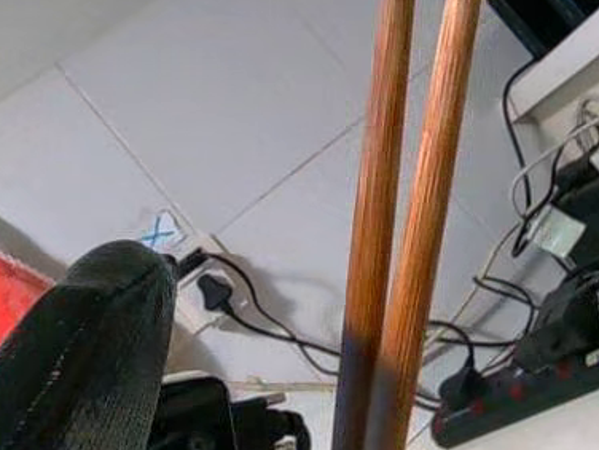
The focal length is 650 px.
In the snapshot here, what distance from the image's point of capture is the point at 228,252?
83.7cm

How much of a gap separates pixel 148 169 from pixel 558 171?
1.687ft

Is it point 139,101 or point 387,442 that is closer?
point 387,442

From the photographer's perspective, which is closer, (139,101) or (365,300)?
(365,300)

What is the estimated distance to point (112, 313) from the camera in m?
0.075

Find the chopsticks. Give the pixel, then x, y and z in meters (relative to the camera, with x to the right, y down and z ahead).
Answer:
[432, 165], at (0.020, -0.009, 0.094)

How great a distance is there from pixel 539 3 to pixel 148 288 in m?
0.803

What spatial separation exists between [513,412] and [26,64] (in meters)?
0.714

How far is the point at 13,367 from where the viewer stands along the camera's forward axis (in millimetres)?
66

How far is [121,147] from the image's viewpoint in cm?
84.7

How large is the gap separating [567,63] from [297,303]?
440mm

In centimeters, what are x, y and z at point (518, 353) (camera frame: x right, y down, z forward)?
(19.9, 11.7, 56.8)

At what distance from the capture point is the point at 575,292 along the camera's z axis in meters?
0.538

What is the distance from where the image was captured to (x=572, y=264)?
0.670 metres

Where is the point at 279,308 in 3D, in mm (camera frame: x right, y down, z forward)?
(-25, 108, 831)

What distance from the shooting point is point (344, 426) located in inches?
3.68

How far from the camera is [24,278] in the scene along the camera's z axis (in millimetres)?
774

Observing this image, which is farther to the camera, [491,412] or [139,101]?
[139,101]
